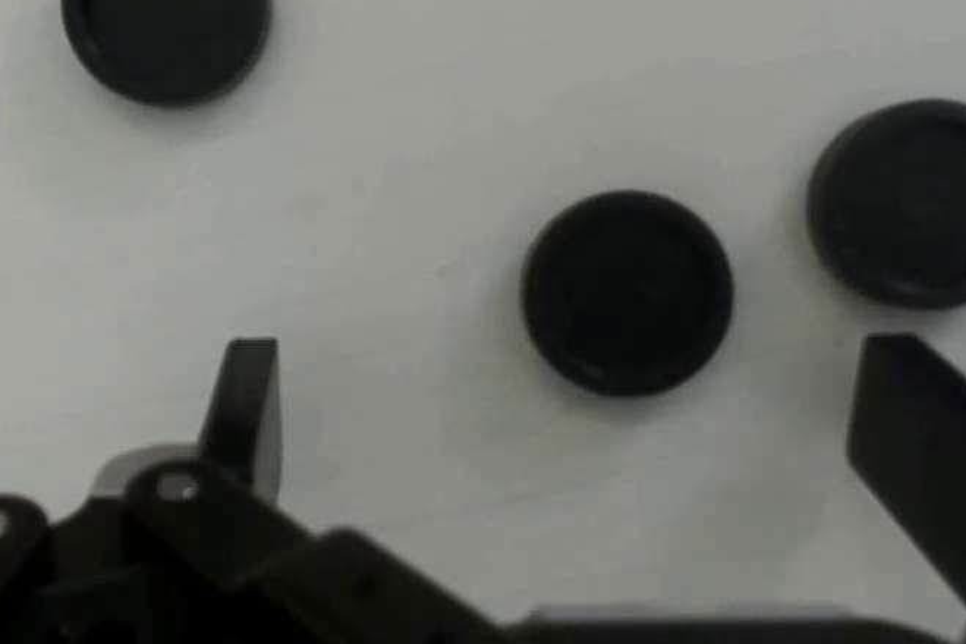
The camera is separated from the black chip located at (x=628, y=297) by 158 mm.
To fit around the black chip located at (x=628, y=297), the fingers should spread 30 mm.
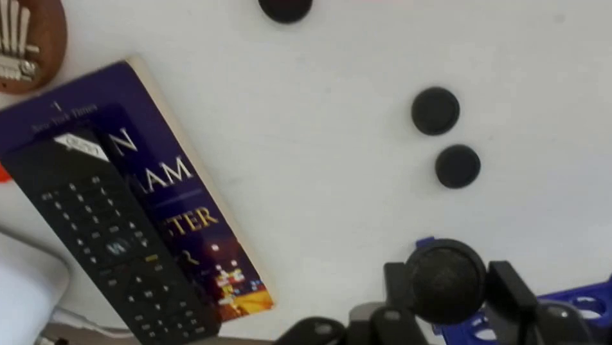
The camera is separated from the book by 264 mm.
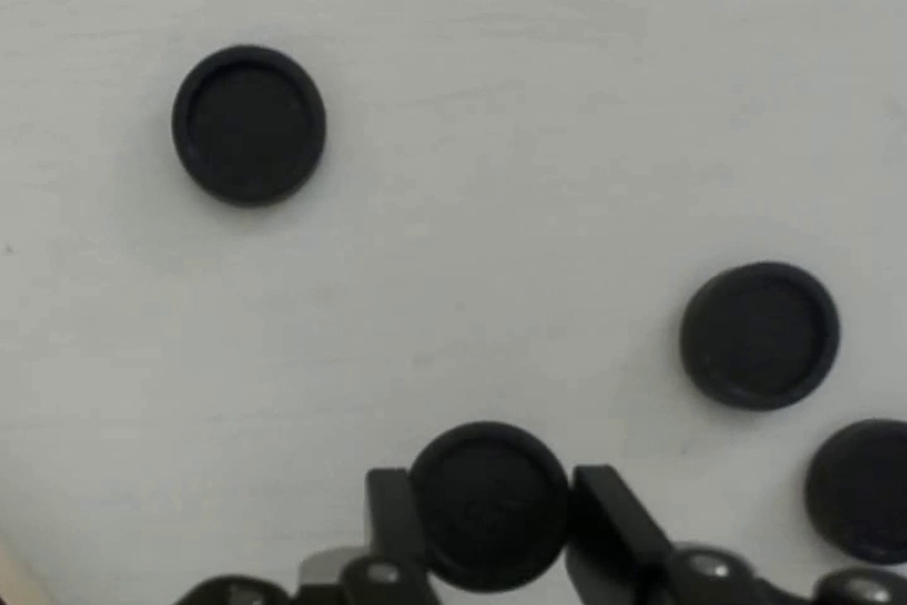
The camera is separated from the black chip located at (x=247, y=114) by 187 mm.
